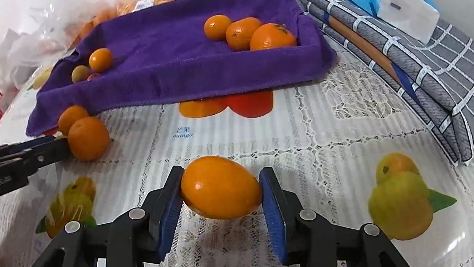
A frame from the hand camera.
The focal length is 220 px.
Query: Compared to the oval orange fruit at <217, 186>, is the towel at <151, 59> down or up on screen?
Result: Up
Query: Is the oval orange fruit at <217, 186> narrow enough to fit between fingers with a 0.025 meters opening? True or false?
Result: False
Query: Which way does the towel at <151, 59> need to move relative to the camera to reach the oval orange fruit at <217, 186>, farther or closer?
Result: Closer
